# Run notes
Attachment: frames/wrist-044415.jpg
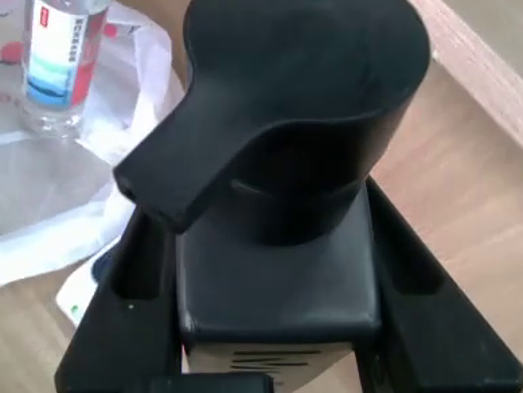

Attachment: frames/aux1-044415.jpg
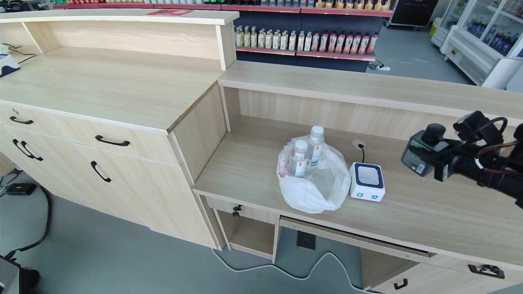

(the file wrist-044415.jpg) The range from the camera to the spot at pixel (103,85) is 0.43 m.
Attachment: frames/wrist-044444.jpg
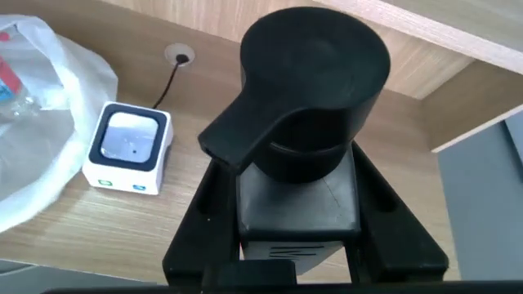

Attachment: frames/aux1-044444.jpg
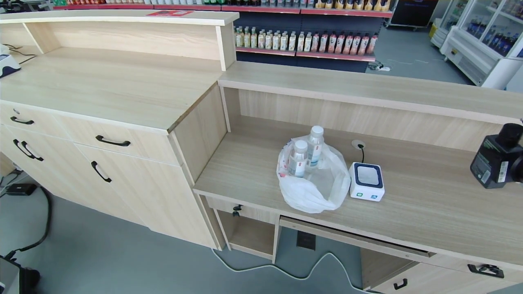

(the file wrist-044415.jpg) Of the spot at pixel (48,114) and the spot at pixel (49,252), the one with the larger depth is the spot at pixel (48,114).
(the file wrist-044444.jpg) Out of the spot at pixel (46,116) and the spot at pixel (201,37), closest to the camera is the spot at pixel (46,116).
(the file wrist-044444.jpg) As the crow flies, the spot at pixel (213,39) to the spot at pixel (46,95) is 0.29 m.
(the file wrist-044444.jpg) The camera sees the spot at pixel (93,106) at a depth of 0.39 m.
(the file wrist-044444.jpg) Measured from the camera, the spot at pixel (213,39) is 0.49 m away.
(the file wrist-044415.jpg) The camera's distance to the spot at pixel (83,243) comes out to 0.33 m.
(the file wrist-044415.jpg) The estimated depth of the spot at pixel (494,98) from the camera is 0.30 m.
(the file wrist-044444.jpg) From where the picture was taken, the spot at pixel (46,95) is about 0.42 m away.
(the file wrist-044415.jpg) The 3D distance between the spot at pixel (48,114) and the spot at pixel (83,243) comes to 0.13 m.
